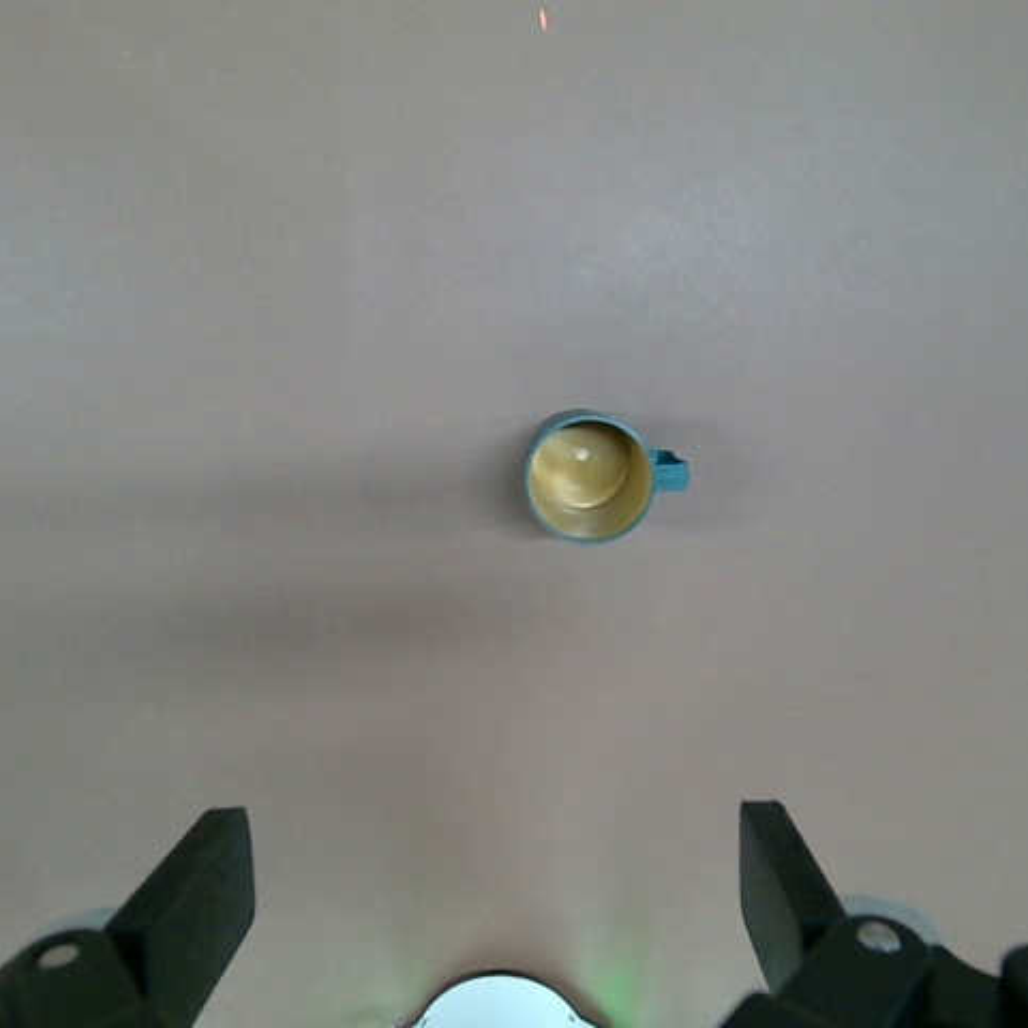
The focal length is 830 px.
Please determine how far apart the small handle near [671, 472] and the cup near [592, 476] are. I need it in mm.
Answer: 63 millimeters.
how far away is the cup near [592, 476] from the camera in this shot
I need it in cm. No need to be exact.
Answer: 61 centimeters.
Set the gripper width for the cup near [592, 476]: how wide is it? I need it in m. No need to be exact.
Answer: 0.10 meters.
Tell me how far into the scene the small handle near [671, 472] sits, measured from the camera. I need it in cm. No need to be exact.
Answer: 57 centimeters.
